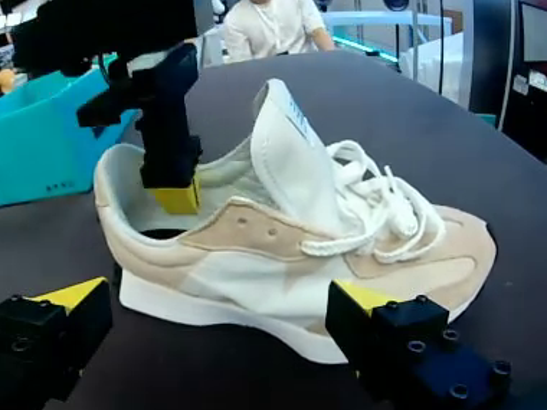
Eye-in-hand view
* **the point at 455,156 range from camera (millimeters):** 360
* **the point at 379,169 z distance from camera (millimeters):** 353
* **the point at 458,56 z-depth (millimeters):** 1564
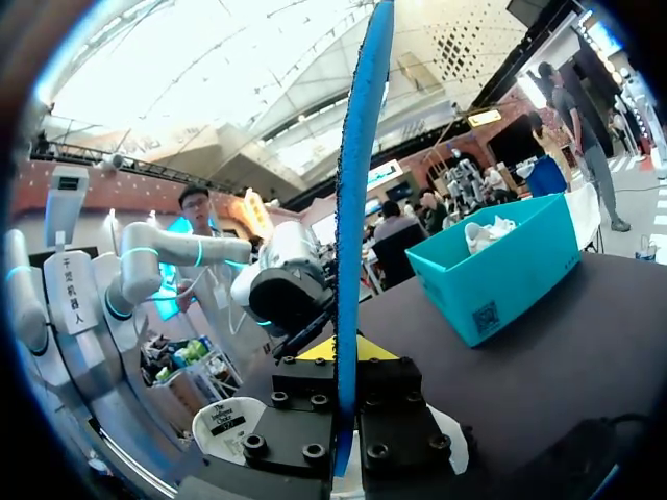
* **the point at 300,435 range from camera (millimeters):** 48
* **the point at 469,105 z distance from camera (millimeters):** 4868
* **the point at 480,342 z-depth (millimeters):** 281
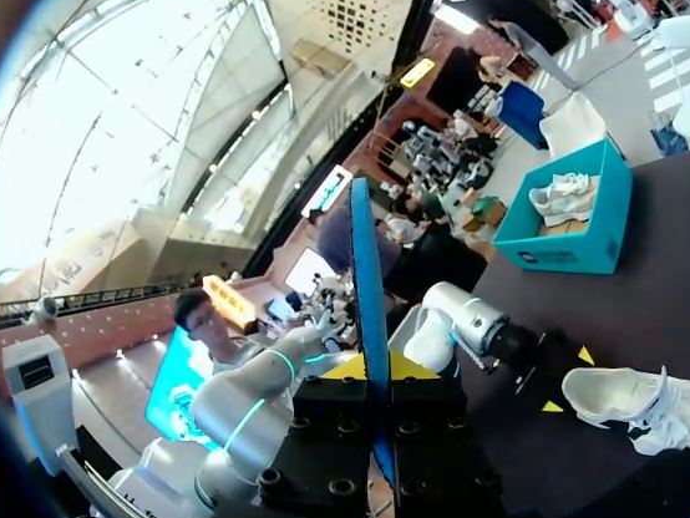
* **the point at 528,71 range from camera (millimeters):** 3803
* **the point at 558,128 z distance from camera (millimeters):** 1189
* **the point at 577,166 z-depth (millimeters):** 467
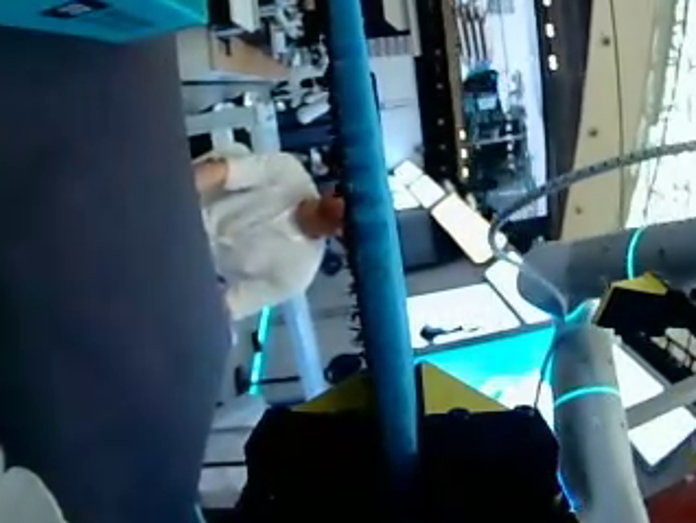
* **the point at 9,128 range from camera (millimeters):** 320
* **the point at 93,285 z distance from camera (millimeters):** 469
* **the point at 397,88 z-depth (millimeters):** 7051
